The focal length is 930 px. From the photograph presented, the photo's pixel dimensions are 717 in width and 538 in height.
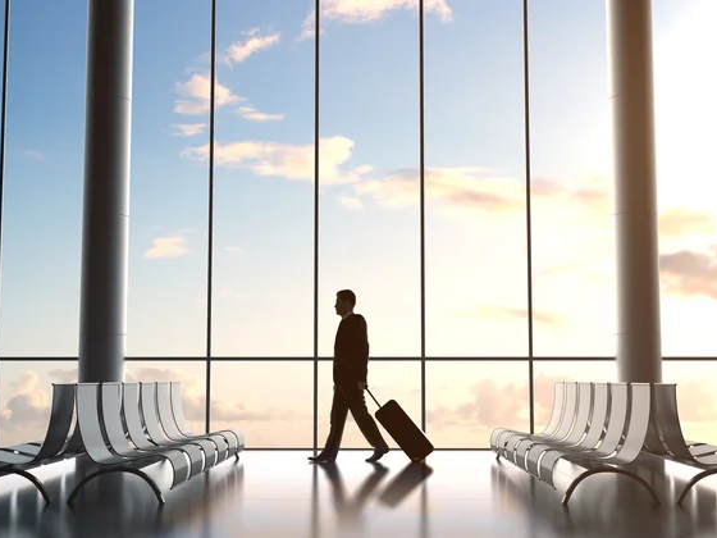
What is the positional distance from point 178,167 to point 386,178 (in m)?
3.15

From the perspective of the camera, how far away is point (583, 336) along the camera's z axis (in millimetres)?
12121

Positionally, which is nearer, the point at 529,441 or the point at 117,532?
the point at 117,532

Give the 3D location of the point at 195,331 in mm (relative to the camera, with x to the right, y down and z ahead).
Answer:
(-1929, 734, 11043)

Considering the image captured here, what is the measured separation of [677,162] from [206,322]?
617 cm

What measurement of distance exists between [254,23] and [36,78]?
10.4ft

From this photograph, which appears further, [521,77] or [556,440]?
[521,77]

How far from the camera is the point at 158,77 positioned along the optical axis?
14.6 m

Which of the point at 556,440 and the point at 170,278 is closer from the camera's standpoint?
the point at 556,440

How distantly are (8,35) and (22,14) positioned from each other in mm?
687

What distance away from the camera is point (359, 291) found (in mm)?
11829

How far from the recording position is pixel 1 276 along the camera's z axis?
1085cm

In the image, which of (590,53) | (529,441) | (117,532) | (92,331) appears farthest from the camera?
(590,53)

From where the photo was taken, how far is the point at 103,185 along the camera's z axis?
1061cm

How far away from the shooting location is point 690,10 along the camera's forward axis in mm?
12115

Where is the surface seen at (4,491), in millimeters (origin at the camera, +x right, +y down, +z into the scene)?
(-2578, 1618, 6818)

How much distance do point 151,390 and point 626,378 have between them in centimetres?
545

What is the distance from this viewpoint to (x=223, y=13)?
1144 centimetres

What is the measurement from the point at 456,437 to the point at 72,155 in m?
8.97

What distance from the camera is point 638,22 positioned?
10.8m

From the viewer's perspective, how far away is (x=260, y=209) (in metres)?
13.9

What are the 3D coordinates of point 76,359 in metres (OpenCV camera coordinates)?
(-3.43, 1.10, 11.35)

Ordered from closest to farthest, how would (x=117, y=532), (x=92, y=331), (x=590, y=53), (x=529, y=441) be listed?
(x=117, y=532), (x=529, y=441), (x=92, y=331), (x=590, y=53)
